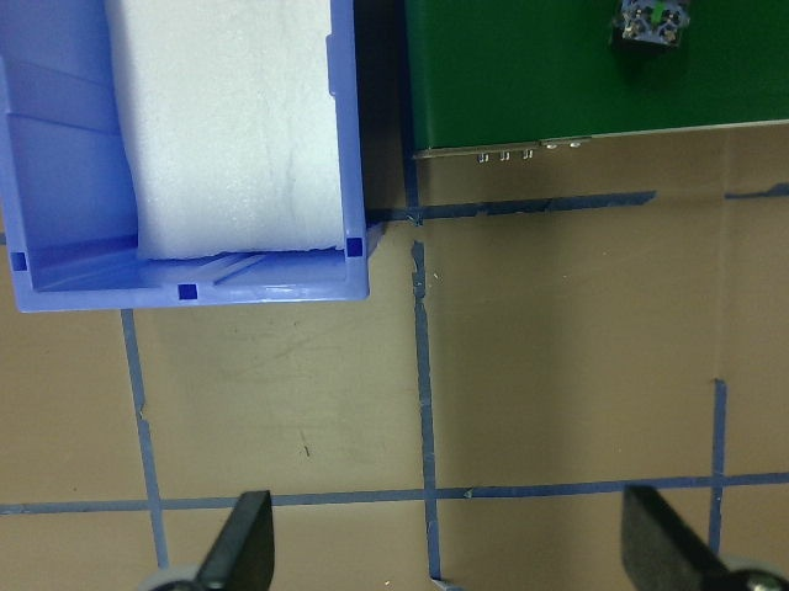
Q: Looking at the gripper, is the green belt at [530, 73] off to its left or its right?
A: Right
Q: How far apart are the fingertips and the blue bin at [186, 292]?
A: Around 21.4 cm
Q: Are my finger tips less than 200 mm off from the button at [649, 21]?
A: No
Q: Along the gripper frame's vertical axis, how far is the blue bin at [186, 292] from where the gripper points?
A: Up by 4.2 cm
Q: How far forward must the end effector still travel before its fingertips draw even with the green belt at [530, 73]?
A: Around 21.5 cm
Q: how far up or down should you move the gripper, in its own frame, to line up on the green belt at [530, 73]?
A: Up by 17.4 cm
